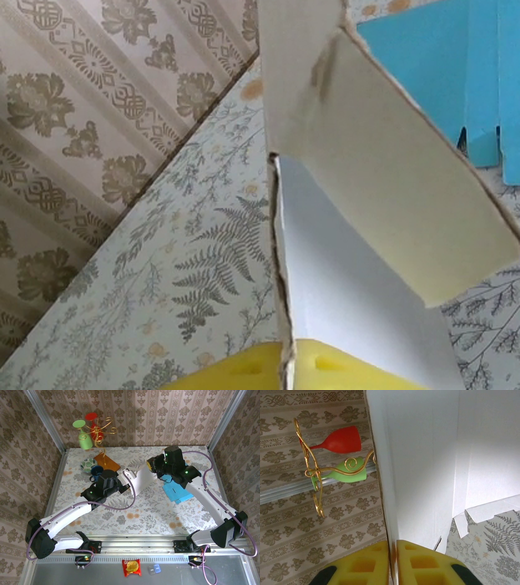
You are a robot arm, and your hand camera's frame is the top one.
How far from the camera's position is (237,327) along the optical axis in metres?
0.423

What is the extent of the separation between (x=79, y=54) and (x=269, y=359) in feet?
1.685

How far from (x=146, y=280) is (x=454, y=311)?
31.0cm

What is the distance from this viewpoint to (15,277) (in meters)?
0.546

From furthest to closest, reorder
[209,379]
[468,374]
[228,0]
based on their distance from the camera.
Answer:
[228,0] > [468,374] > [209,379]

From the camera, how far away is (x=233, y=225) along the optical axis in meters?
0.499

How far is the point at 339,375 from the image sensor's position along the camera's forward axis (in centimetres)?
7.6

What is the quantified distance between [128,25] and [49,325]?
1.137 ft

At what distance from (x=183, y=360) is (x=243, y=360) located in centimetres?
37.3

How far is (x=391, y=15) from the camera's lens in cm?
55.1

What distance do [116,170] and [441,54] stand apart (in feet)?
1.270

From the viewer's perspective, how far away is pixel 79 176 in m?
0.561

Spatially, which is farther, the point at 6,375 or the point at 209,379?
the point at 6,375

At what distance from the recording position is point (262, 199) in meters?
0.500

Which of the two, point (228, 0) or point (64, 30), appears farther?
point (228, 0)

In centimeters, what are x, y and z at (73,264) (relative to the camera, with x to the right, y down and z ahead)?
(-22.2, 8.3, 58.6)

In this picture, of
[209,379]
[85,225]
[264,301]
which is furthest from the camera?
[85,225]

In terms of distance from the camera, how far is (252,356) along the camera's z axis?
0.277 feet

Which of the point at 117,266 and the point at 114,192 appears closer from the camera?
the point at 117,266

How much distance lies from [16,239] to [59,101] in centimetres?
15.7

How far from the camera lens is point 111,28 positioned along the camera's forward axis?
538mm

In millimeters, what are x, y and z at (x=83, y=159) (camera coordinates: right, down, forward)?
(-200, -41, 560)

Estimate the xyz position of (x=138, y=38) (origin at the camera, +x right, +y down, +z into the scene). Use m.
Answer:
(-0.139, -0.181, 0.562)
